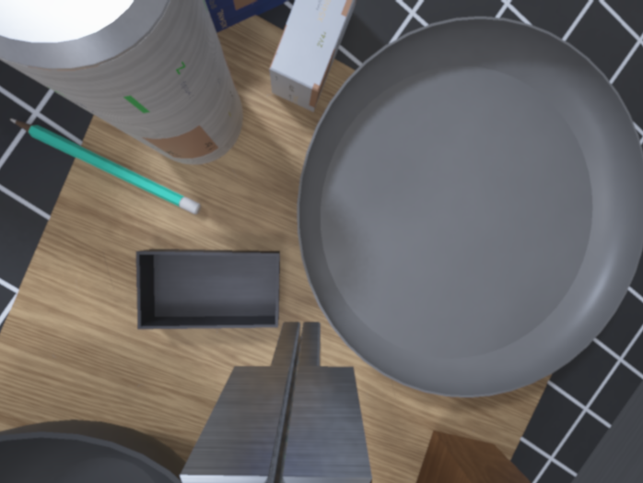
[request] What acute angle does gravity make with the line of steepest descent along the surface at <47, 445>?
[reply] 57 degrees
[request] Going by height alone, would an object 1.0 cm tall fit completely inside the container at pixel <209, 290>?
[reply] yes
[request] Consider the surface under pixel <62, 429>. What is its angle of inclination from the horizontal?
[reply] 75 degrees
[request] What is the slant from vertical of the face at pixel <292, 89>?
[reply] 0 degrees
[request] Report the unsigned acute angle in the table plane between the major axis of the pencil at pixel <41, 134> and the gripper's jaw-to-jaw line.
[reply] 27 degrees
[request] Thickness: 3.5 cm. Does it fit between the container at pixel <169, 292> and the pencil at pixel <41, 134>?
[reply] no
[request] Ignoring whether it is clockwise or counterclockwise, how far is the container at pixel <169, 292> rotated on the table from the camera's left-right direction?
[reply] 2 degrees
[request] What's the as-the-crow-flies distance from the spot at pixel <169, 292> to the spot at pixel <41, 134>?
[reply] 12.3 cm
